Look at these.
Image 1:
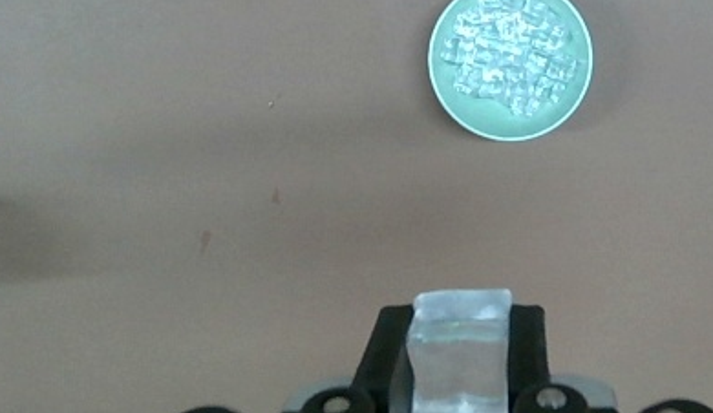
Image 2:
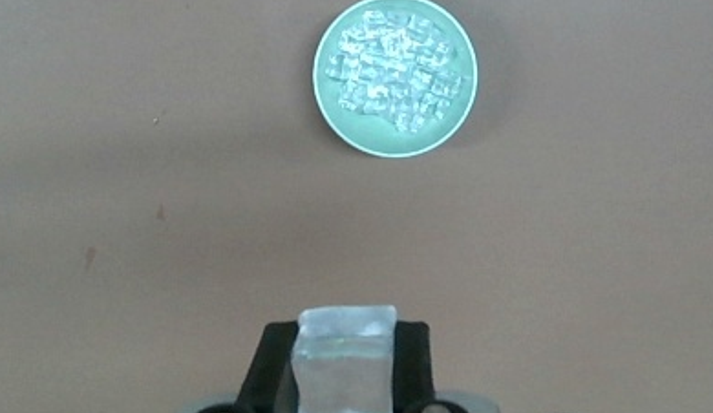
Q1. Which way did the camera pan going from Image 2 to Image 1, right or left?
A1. Left.

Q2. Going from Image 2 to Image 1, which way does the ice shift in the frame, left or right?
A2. Right.

